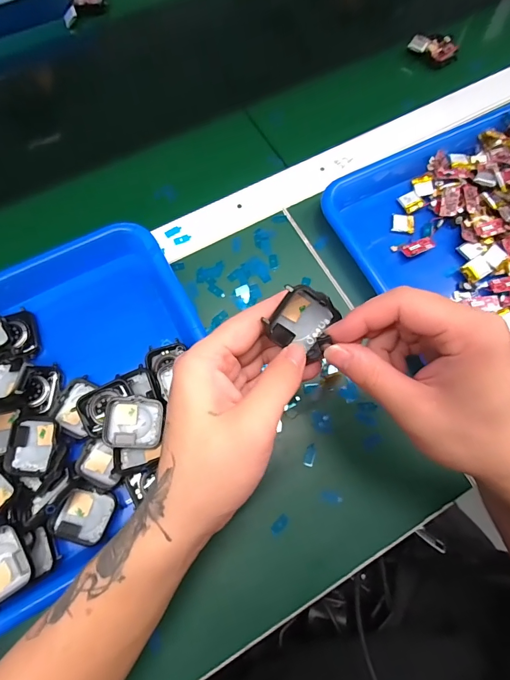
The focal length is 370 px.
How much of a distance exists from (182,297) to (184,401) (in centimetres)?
14.6

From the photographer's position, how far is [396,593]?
339 millimetres

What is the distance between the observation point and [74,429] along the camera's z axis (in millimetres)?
300

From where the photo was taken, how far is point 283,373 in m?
0.204

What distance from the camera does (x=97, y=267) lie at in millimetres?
335

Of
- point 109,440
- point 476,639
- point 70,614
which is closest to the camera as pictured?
point 70,614

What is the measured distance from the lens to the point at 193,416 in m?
0.186

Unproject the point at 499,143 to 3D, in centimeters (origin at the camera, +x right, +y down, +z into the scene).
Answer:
(24.5, -19.7, 37.6)

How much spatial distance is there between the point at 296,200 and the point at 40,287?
0.253 metres

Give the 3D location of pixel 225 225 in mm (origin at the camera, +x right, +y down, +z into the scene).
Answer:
(-29, -113, 368)

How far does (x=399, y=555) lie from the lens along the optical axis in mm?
355

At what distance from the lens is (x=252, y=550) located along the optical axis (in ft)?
0.944

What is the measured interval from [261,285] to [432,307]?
190 millimetres

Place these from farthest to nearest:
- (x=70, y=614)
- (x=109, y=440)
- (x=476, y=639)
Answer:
(x=476, y=639)
(x=109, y=440)
(x=70, y=614)

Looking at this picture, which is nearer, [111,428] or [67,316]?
[111,428]

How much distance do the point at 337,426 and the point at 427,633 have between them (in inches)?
7.64

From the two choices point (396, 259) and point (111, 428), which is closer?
point (111, 428)

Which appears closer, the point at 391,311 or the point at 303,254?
the point at 391,311

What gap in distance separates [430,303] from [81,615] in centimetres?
22.8

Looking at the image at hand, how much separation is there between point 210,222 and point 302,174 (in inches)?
4.42

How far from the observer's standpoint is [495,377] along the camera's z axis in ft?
0.586

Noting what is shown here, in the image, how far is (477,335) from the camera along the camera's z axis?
180 millimetres

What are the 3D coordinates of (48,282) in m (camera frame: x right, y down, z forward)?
(-0.181, -0.051, 0.329)
